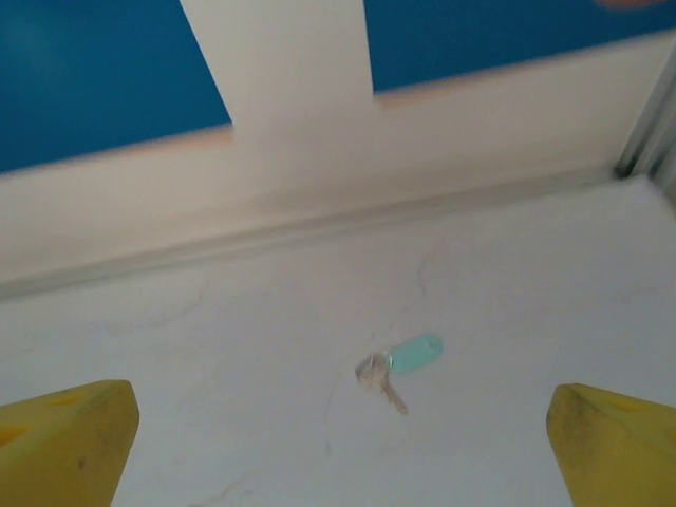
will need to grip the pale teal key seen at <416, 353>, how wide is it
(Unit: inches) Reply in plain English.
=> To grasp the pale teal key seen at <416, 353>, the gripper must open about 0.9 inches.
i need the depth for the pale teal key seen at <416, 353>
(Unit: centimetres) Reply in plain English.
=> Looking through the camera, the pale teal key seen at <416, 353> is about 34.6 centimetres away.
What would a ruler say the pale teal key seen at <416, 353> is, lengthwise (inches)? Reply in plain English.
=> From one end to the other, the pale teal key seen at <416, 353> is roughly 1.9 inches.
